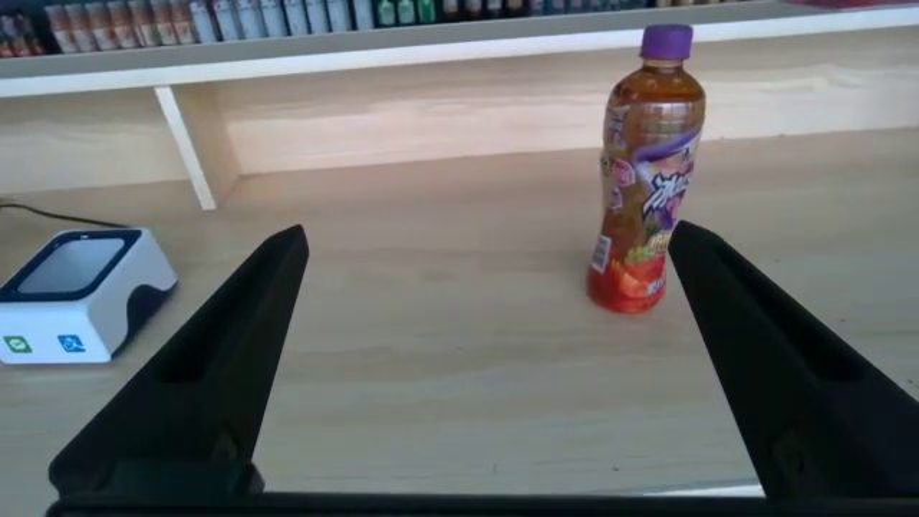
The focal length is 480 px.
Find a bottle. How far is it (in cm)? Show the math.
Location: (655, 105)
Opposite edges: (601, 161), (691, 174)
Size in the image = √((691 − 601)² + (174 − 161)²) = 91 px
Real size ≈ 5.9 cm
Depth = focal length × real size / size in the image = 480 × 5.9 / 91 = 31.1 cm
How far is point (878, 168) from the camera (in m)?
0.564
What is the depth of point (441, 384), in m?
0.350
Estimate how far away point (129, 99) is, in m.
0.608
